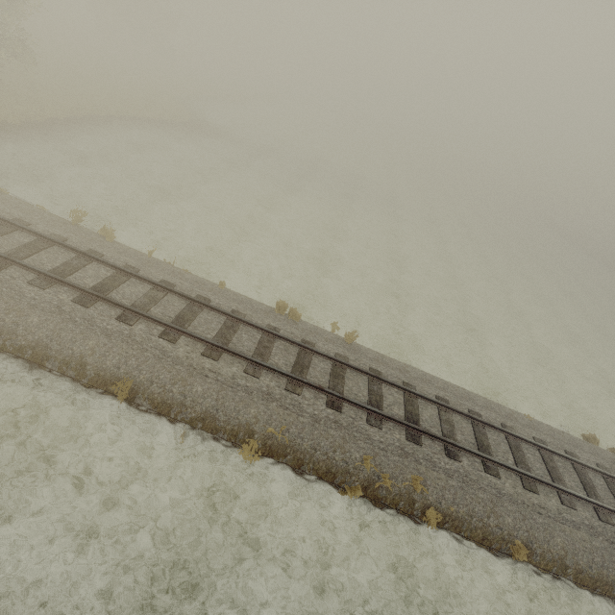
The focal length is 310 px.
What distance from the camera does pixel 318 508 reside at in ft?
28.2

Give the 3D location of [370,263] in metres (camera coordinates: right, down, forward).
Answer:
(4.50, -3.13, 21.98)

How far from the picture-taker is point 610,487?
1144 cm

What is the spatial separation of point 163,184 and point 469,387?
2108 centimetres

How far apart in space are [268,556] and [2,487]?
243 inches

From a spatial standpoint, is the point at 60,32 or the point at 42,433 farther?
the point at 60,32

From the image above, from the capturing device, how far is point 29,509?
6637 millimetres

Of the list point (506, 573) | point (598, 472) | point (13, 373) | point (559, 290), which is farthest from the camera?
point (559, 290)

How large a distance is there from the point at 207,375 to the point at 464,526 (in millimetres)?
8686

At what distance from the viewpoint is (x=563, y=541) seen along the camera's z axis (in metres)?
9.30

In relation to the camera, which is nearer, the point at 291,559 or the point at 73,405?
the point at 291,559

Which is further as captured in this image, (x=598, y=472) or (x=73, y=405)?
(x=598, y=472)

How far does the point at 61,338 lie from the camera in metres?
8.63

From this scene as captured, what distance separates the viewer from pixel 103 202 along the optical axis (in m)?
15.8

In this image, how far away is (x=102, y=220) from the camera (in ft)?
48.2

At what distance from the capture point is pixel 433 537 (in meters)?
8.93

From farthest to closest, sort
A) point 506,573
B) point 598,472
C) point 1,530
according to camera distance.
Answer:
point 598,472 → point 506,573 → point 1,530

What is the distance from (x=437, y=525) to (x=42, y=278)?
46.0ft
